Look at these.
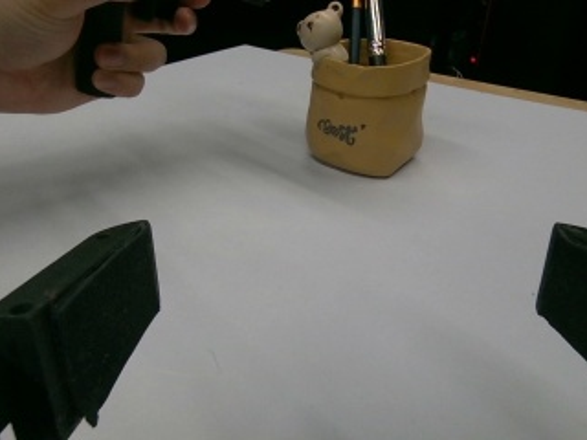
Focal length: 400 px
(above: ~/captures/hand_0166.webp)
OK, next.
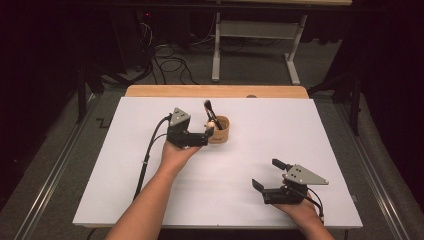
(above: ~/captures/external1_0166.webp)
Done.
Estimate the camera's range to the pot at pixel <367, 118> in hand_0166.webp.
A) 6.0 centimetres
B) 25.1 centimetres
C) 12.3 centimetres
B
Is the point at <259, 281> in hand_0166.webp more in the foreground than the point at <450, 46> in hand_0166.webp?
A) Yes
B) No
A
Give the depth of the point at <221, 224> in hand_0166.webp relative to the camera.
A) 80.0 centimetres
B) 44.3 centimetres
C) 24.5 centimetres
C
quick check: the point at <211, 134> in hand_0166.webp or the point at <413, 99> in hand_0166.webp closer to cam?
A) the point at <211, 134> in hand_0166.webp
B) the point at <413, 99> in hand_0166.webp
B
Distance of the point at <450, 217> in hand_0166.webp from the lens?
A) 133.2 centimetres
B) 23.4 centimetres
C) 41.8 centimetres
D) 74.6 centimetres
B
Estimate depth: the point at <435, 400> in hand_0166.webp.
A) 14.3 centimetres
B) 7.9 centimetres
A
